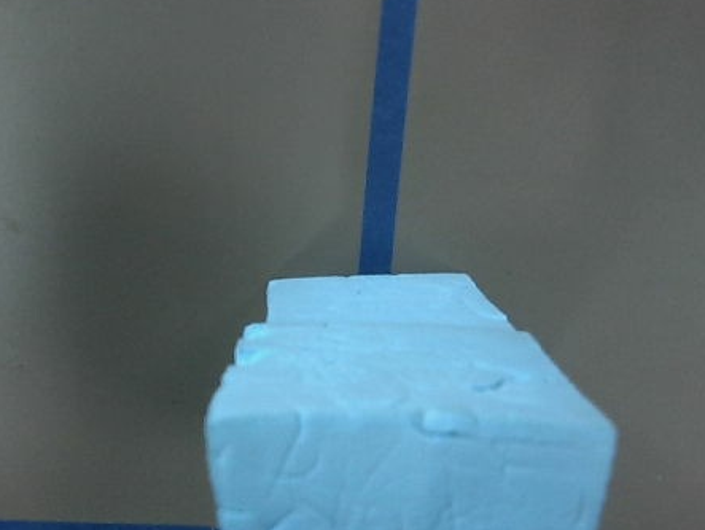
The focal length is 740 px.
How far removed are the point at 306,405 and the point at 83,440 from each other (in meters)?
0.142

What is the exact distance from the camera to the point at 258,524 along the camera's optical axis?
11.6 cm

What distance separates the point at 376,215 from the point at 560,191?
55 millimetres

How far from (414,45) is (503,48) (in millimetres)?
25

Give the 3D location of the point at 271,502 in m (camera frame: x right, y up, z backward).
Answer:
(-0.013, -0.037, -0.115)

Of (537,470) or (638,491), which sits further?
(638,491)

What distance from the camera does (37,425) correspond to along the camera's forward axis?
227 millimetres

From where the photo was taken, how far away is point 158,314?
0.220 m

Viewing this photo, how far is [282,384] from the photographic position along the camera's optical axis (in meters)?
0.123

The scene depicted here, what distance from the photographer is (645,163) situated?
218 millimetres

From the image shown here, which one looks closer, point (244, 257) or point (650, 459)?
point (244, 257)

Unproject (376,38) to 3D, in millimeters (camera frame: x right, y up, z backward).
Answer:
(7, 63, -203)

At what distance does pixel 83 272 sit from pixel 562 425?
0.153 m

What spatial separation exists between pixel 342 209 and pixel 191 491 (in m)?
0.104

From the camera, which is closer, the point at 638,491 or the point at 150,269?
the point at 150,269

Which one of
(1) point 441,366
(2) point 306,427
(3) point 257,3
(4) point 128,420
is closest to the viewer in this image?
(2) point 306,427

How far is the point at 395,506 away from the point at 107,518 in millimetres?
156

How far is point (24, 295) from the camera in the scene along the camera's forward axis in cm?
21.6

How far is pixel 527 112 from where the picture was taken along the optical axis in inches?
8.32

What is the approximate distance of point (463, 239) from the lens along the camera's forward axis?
0.723ft

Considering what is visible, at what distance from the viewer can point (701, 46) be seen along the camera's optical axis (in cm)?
21.0

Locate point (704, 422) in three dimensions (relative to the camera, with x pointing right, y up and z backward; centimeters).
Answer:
(11.4, -5.1, -24.2)

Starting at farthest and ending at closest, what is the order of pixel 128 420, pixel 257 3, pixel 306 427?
pixel 128 420
pixel 257 3
pixel 306 427
